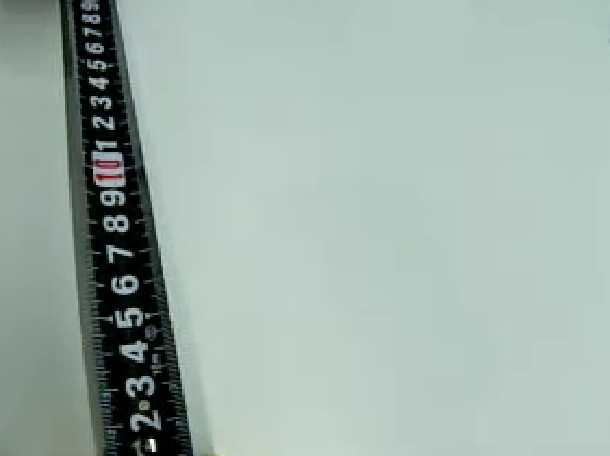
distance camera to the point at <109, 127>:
138 millimetres.
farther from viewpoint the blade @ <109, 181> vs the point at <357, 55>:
The point at <357, 55>.
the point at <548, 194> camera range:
210 millimetres.
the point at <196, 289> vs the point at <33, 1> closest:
The point at <196, 289>.
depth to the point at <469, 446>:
152 millimetres.
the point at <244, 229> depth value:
156 millimetres.
